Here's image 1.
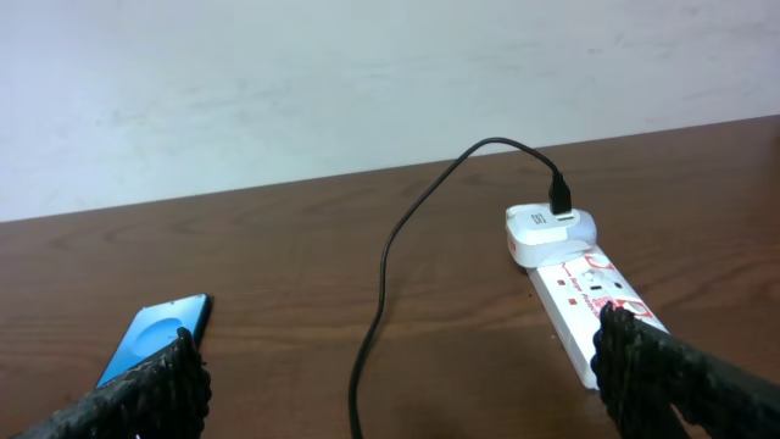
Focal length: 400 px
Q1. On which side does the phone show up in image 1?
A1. left

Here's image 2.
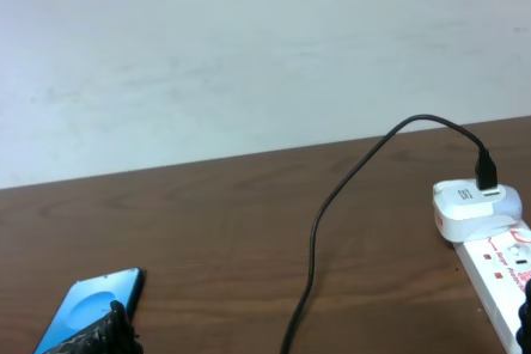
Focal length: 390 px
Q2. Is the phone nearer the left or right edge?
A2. left

